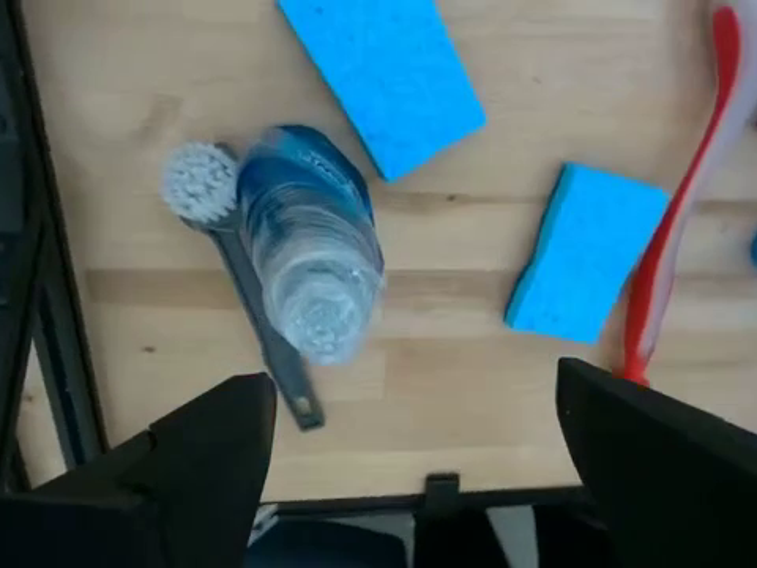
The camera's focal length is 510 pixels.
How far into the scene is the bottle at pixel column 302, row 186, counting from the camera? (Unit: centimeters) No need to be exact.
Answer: 18 cm
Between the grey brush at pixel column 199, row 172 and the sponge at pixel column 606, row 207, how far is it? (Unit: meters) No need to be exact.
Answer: 0.22 m
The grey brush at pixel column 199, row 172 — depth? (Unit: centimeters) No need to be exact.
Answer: 24 cm
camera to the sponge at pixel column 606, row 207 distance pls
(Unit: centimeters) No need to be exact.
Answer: 29 cm
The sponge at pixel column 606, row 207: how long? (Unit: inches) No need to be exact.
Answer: 4 in
